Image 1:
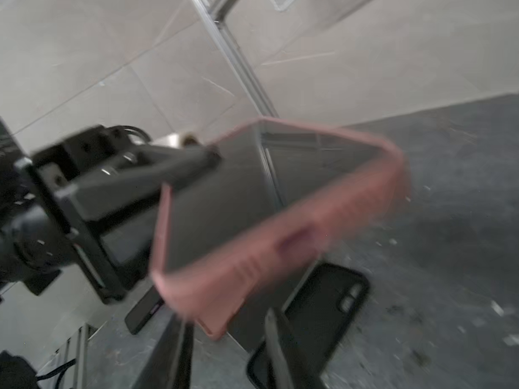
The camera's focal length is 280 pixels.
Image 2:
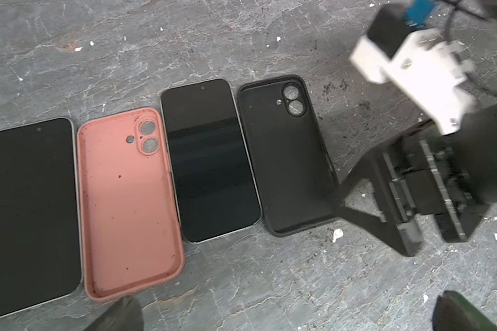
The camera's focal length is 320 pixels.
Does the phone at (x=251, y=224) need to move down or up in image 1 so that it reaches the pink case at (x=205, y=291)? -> Down
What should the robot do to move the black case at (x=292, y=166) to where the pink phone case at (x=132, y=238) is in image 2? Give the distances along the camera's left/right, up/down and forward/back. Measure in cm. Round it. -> 14 cm left, 5 cm down and 5 cm back
